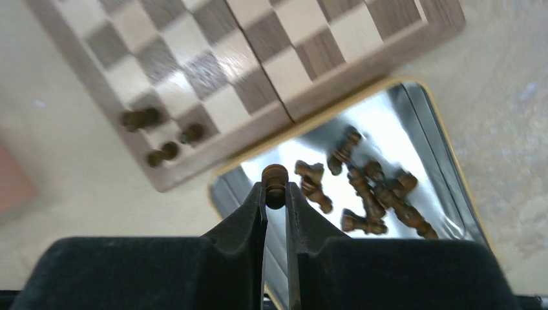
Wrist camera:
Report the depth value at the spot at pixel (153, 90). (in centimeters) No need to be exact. 23 centimeters
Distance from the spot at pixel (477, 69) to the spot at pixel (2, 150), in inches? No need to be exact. 18 inches
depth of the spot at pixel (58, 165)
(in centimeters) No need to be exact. 29 centimeters
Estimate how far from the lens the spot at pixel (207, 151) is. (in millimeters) 246 millimeters
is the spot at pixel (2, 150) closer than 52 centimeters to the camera Yep
